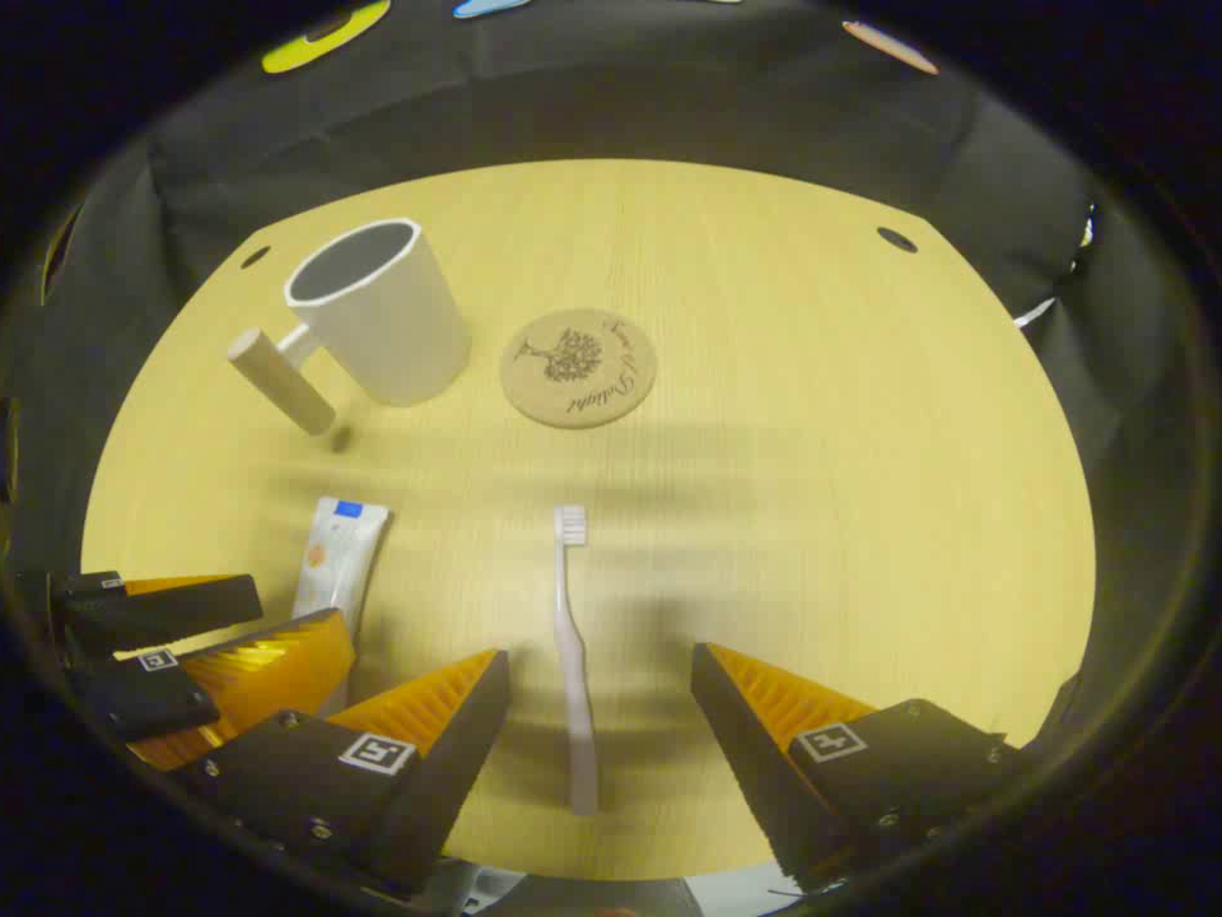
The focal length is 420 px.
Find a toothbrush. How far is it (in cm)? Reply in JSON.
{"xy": [569, 513], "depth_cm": 22.0}
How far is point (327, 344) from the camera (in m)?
0.179
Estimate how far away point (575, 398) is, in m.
0.241
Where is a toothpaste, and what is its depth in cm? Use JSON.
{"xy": [348, 524], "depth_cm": 21.0}
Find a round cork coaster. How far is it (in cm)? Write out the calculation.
Location: (579, 358)
Edges: (500, 368), (656, 368)
Size in pixels = 656 − 500 = 156 px
True size ≈ 9.9 cm
Depth = focal length × true size / size in pixels = 420 × 9.9 / 156 = 26.7 cm
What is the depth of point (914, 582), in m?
0.185
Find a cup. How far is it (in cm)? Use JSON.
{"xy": [365, 291], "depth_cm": 15.0}
